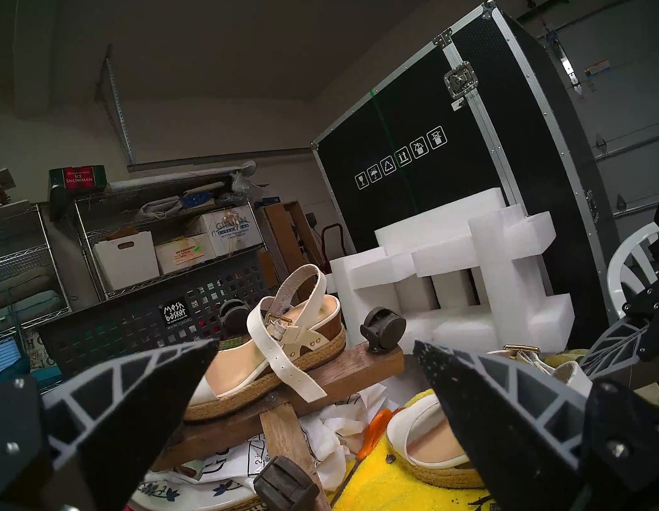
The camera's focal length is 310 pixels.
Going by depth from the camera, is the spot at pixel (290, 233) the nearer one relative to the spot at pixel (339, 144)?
no
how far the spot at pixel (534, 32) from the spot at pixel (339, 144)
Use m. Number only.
2.38
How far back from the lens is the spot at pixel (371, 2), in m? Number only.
2.72
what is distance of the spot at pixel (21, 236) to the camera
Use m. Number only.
1.55
